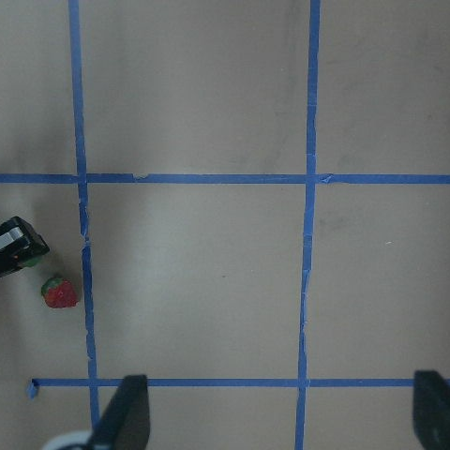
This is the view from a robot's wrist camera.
the strawberry side-to-side offset relative to the gripper: Left by 211 mm
fingers to the strawberry forward along the gripper's pointing direction: 293 mm
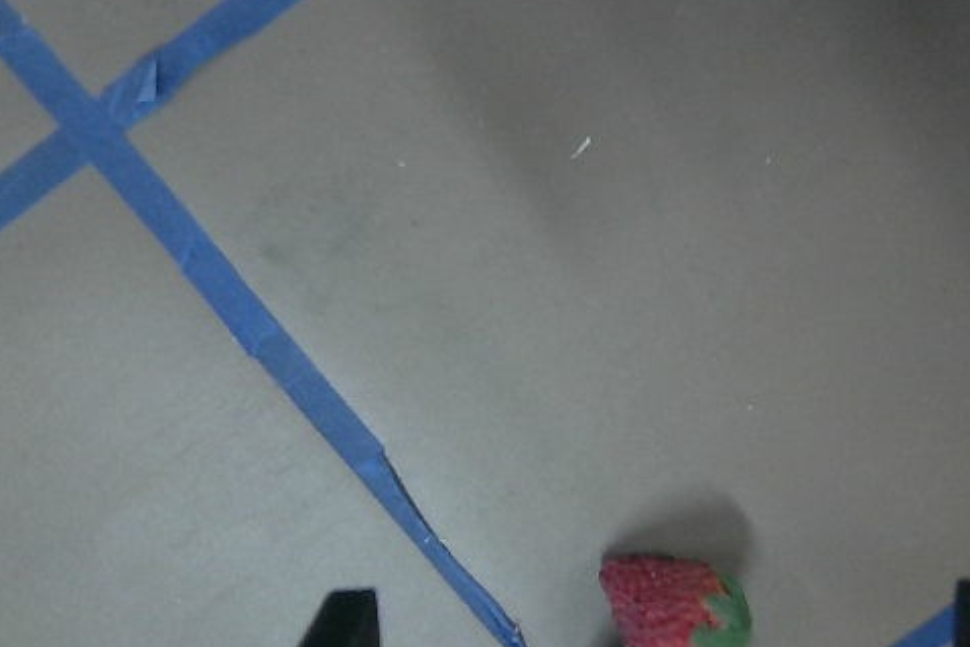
the strawberry seen at (682, 619) side-to-side offset relative to the gripper: Right by 10 mm
fingers to the strawberry seen at (682, 619) forward along the gripper's pointing direction: 65 mm
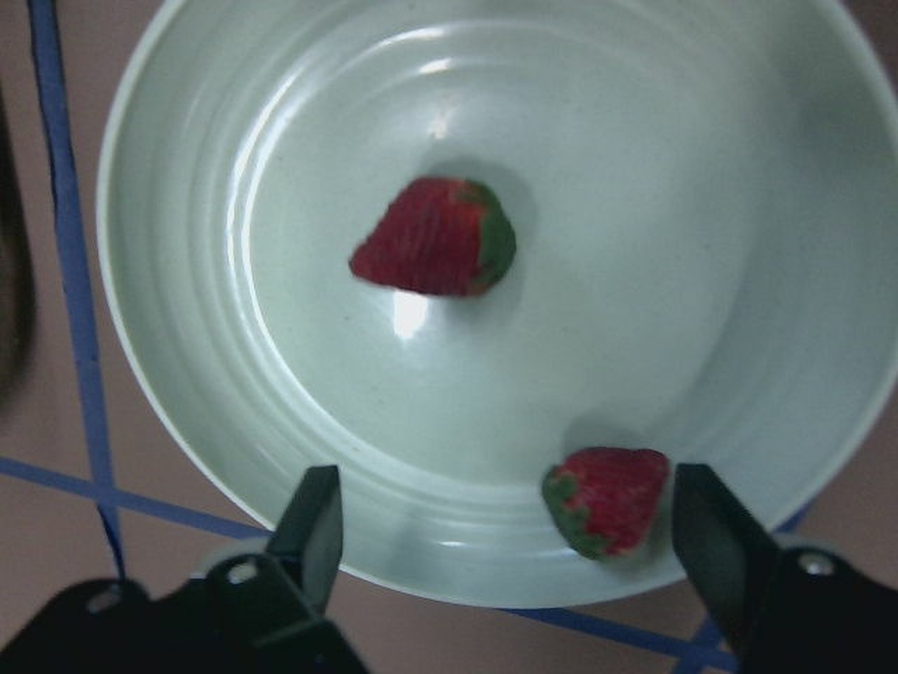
the plate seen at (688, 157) side-to-side offset relative to the gripper: Right by 41 mm
fingers to the strawberry seen at (444, 238) forward along the gripper's pointing direction: 8 mm
